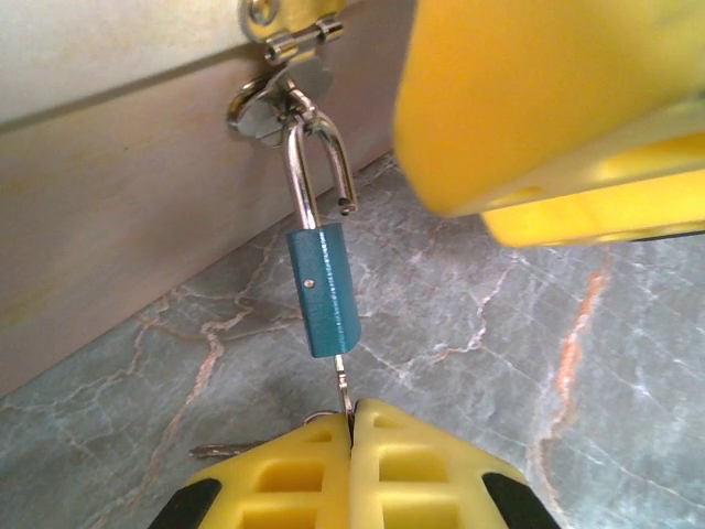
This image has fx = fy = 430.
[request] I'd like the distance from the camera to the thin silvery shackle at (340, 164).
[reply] ~9.2 centimetres
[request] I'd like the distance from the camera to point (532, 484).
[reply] ~11.4 centimetres
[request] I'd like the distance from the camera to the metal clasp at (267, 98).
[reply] ~7.7 centimetres
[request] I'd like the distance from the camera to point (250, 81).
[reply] ~7.3 centimetres
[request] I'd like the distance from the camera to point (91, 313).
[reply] ~9.7 centimetres
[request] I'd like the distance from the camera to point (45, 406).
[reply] ~9.8 centimetres
